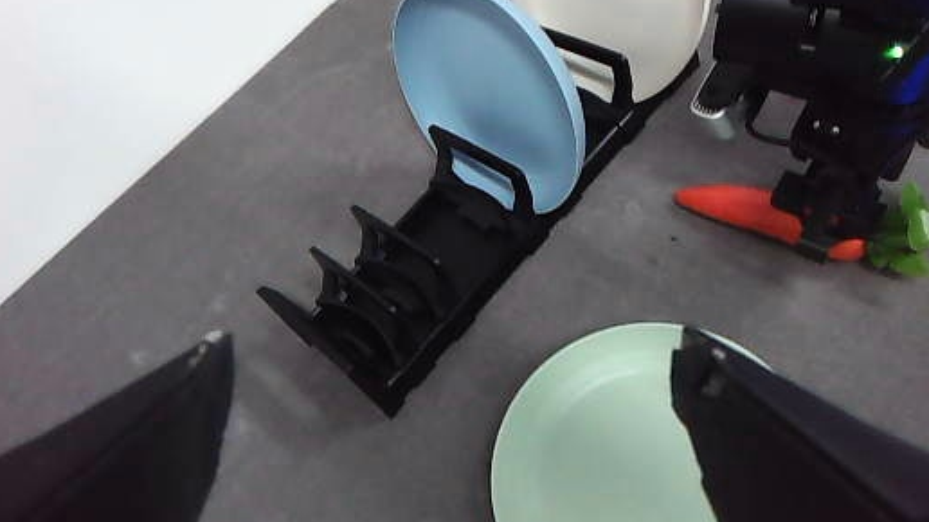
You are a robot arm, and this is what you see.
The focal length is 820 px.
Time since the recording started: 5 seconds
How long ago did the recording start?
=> 5 seconds
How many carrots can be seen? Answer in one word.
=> One
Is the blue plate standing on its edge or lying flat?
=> Standing on its edge
Distance, please: fingertips to the green plate seen at (631, 481).
=> Something like 443 millimetres.
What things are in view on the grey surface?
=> A black rack, blue, cream and green plates, a carrot with green leaves, and black robot parts are in view.
